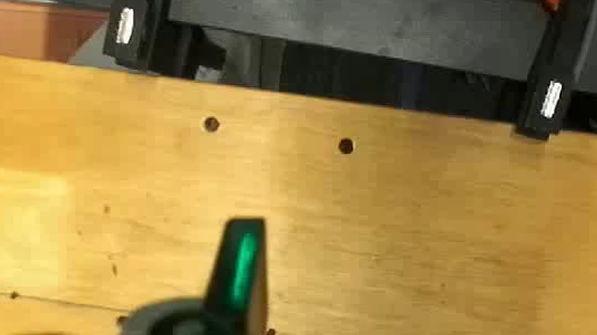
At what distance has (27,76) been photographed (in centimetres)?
51.5

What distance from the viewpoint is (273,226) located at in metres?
0.496

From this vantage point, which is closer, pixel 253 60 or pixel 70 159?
pixel 70 159

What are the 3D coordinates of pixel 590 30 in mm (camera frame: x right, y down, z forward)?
(155, -73, 426)

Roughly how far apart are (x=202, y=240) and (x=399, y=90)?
178 millimetres

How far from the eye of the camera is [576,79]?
42.9 cm

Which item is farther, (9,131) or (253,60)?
(253,60)

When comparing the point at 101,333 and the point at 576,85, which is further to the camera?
the point at 101,333

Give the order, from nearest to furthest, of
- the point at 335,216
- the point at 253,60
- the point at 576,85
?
the point at 576,85
the point at 335,216
the point at 253,60

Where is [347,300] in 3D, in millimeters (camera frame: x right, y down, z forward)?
(30, 81, 491)

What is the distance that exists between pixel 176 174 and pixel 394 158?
13.4 cm

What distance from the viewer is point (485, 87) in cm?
56.8

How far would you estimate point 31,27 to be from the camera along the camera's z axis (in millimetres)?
969

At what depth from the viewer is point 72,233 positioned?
514 millimetres

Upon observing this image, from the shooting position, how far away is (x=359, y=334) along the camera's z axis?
491mm

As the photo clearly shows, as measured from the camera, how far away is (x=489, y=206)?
47.6cm

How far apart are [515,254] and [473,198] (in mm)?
42

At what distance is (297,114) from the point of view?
1.608 feet

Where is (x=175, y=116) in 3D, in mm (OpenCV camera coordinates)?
(-74, -31, 502)

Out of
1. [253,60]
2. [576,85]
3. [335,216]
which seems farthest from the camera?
[253,60]

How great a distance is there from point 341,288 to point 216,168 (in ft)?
0.346

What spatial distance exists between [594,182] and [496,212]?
59 mm

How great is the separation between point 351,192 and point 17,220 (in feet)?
0.693
